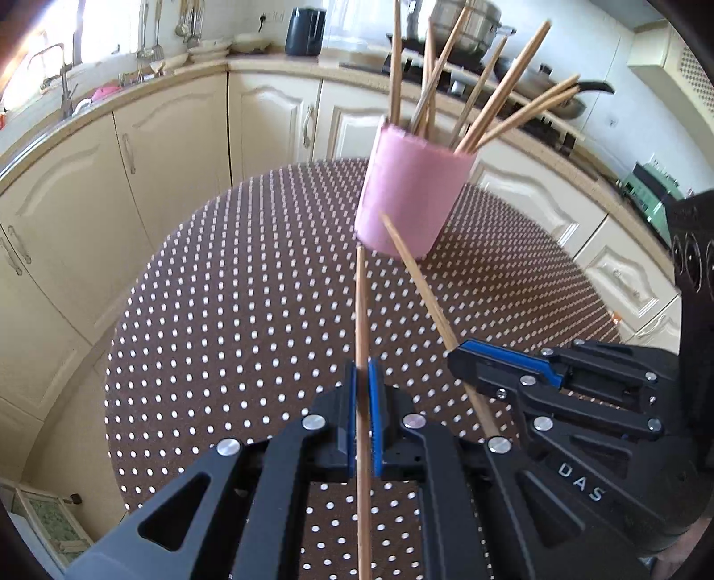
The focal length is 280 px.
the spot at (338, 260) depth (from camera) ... 0.243m
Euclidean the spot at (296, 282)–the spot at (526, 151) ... 0.626m
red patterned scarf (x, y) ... not in frame
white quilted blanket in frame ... 0
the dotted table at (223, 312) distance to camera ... 0.192m
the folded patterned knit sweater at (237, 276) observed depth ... not found
